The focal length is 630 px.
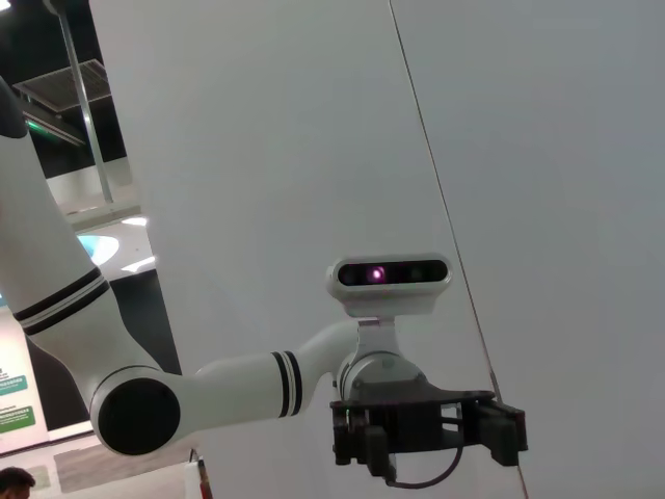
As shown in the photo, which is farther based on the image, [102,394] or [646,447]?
[646,447]

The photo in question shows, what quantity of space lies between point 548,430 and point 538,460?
0.124ft

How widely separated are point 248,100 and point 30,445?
16.646 ft

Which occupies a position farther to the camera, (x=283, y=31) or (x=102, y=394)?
(x=283, y=31)

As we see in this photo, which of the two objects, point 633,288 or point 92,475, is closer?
point 633,288

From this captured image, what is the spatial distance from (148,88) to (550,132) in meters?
0.525

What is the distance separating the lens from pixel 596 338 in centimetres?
77.6

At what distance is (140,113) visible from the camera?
2.780 ft

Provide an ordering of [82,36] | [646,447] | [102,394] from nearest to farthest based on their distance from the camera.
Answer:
1. [102,394]
2. [646,447]
3. [82,36]

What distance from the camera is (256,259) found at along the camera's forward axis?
0.826 meters

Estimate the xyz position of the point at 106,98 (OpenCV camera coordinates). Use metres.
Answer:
(-1.667, -1.095, 4.542)

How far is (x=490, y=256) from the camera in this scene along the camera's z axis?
79.1 cm

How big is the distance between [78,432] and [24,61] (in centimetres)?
276.7

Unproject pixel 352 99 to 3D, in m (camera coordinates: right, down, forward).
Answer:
(0.017, -0.196, 0.812)

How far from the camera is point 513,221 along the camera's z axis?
2.586 ft

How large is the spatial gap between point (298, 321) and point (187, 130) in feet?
0.964

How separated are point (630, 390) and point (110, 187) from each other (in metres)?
4.273

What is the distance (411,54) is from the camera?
80.4 centimetres

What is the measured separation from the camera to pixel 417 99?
2.619 feet

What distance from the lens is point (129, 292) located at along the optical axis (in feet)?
14.231

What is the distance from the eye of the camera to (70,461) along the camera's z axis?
15.510 ft

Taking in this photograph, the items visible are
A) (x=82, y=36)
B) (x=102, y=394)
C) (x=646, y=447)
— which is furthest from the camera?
(x=82, y=36)

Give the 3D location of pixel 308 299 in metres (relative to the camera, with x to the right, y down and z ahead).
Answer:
(-0.041, 0.063, 0.817)
